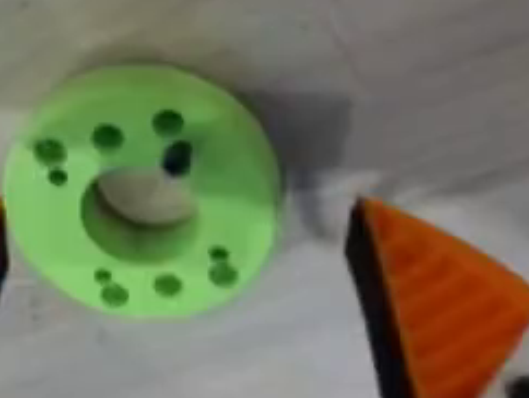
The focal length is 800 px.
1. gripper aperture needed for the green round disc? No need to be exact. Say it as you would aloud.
Three inches
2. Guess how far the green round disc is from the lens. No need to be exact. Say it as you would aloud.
Ten inches
